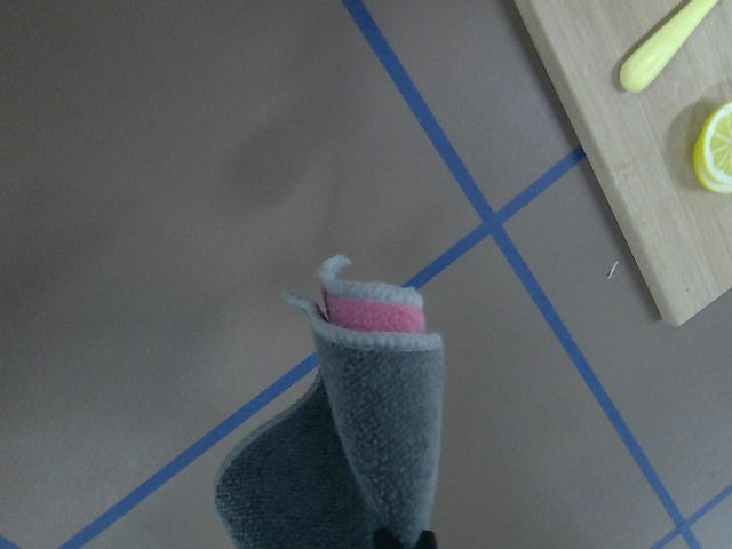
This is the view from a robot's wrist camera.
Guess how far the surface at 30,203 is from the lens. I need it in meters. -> about 0.297 m
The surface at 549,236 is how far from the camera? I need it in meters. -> about 0.386 m
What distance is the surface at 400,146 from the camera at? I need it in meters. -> about 0.340 m
